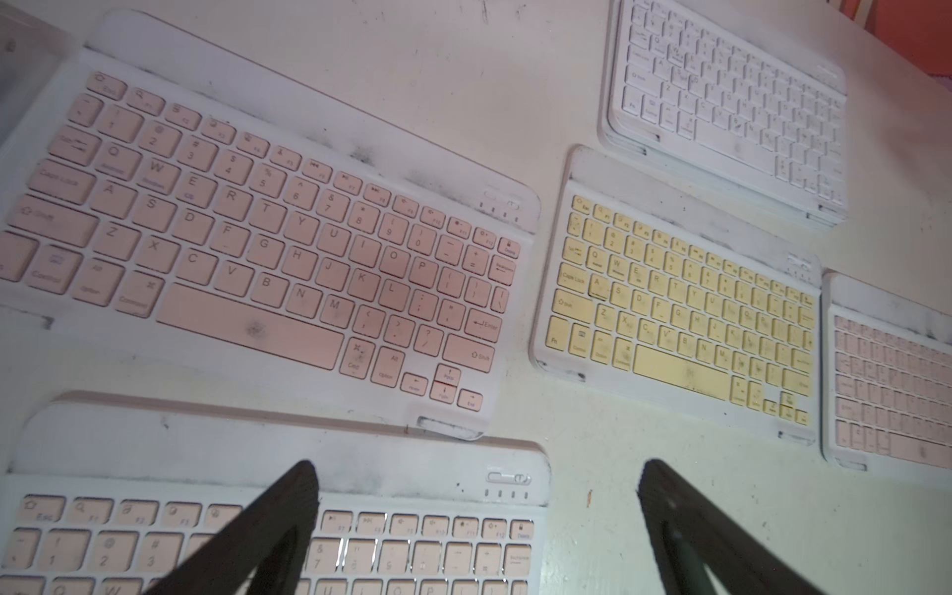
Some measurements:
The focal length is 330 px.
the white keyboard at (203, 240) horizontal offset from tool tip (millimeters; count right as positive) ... -136
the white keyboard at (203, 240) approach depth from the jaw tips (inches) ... 3.8
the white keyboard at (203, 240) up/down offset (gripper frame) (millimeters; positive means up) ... 35
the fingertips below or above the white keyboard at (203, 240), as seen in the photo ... below
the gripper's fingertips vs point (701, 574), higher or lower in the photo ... higher
